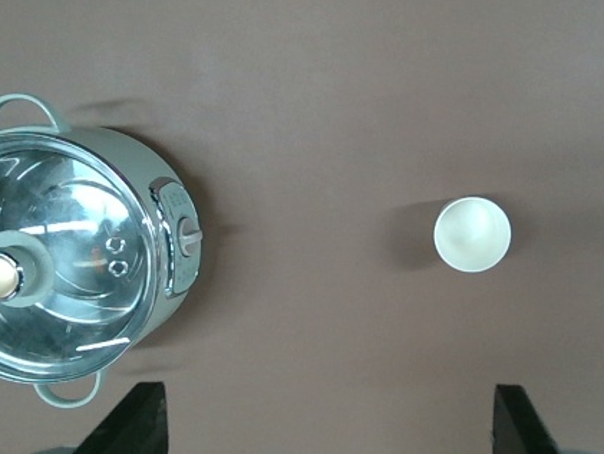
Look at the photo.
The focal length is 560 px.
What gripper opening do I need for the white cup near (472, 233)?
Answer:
I'd estimate 3.2 in.
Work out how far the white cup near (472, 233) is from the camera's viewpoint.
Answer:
It's about 24.2 in away.
